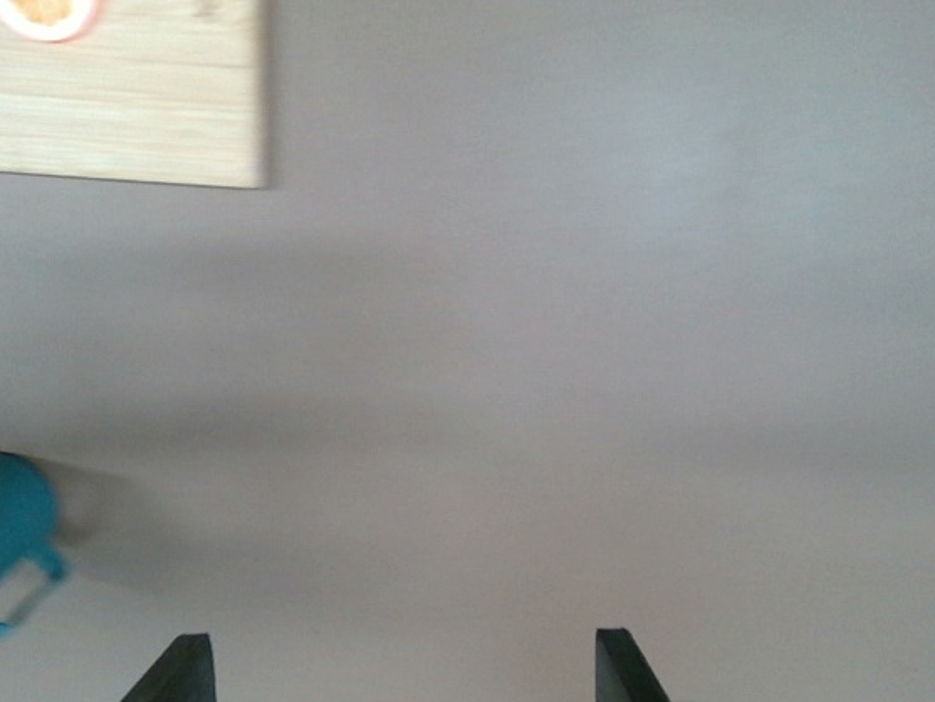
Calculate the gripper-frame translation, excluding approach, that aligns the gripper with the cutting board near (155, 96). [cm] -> 15.2 cm left; 20.9 cm up
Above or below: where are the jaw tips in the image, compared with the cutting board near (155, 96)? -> below
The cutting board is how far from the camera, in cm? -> 36.3 cm
